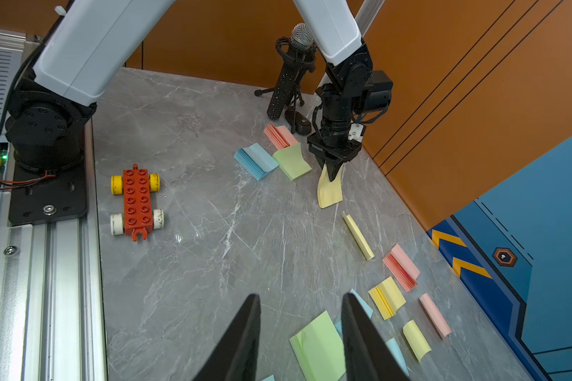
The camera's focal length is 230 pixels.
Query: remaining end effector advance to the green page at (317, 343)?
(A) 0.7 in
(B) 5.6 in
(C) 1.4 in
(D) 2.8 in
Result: (B) 5.6 in
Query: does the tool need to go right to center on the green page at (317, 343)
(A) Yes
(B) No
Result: (A) Yes
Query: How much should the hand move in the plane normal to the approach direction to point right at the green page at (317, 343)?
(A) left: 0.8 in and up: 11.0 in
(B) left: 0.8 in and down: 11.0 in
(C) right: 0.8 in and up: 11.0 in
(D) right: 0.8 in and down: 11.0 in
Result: (D) right: 0.8 in and down: 11.0 in
